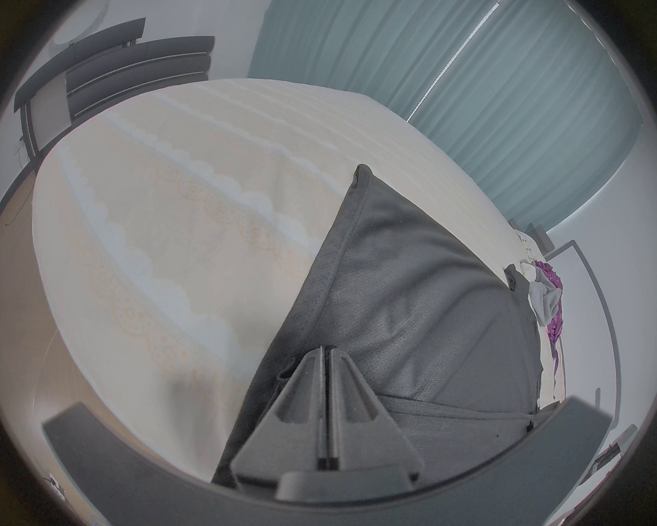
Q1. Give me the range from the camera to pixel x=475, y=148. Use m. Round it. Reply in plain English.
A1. The camera depth at pixel x=475, y=148 is 0.99 m.

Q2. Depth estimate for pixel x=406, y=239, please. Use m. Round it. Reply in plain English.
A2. In camera coordinates, pixel x=406, y=239 has a depth of 0.16 m.

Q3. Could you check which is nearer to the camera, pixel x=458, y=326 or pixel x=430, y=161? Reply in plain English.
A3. Between pixel x=430, y=161 and pixel x=458, y=326, the nearer to the camera turns out to be pixel x=458, y=326.

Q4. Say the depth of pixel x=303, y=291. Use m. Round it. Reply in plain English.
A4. From the lens, pixel x=303, y=291 is about 0.10 m away.

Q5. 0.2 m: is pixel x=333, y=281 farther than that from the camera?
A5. No

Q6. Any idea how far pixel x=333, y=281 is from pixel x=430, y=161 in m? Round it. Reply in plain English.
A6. The Euclidean distance from pixel x=333, y=281 to pixel x=430, y=161 measures 0.58 m.

